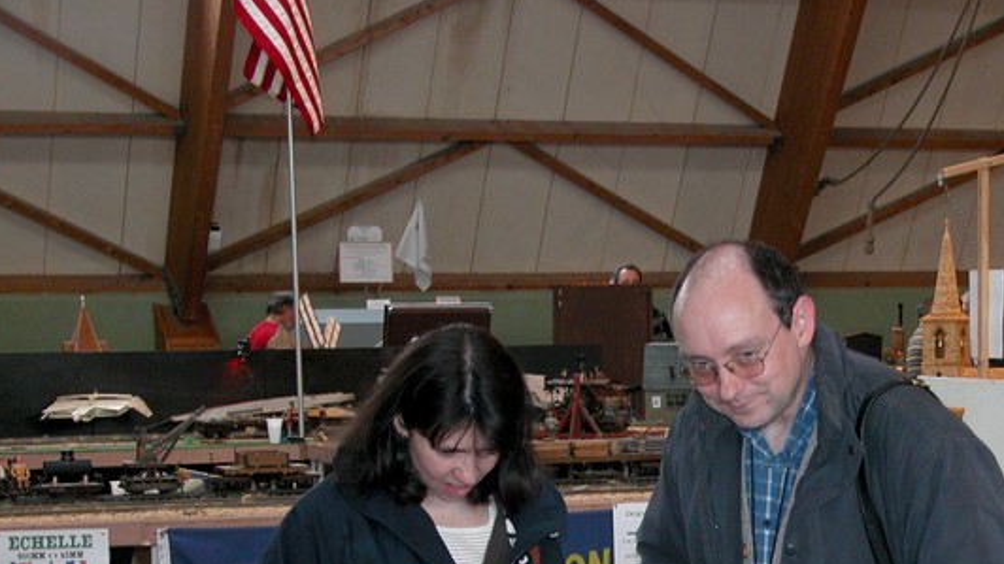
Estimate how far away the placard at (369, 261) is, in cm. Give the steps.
Opposite edges: (337, 263), (393, 263)
Physical size ~ 33.9 cm
Size in the image = 393 - 337 = 56 px
Focal length ~ 2700 px
Depth = focal length * physical size / size in the image = 2700 * 33.9 / 56 = 1634.5 cm
